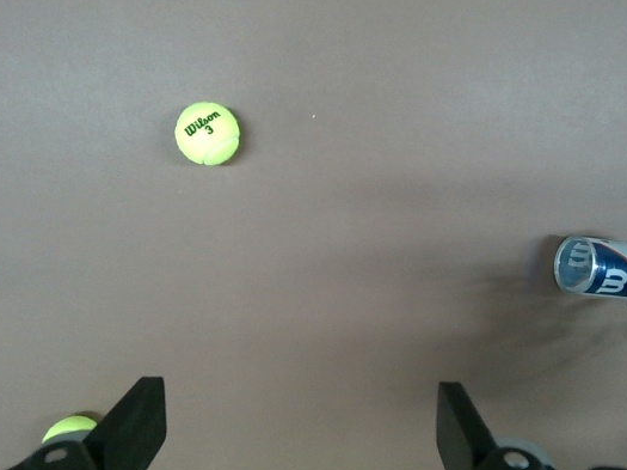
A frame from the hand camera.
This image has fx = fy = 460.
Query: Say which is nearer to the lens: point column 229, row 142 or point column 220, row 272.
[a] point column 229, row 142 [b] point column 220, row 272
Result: [a] point column 229, row 142
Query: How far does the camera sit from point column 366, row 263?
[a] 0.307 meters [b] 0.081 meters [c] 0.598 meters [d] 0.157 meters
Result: [c] 0.598 meters
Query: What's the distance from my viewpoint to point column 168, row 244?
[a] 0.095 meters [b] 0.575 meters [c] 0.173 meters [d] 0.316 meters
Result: [b] 0.575 meters
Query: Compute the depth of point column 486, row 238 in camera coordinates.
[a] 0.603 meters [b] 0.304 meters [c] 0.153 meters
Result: [a] 0.603 meters
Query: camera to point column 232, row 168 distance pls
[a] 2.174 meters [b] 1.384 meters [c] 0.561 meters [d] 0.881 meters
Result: [c] 0.561 meters
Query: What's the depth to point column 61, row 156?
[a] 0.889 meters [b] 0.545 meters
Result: [b] 0.545 meters
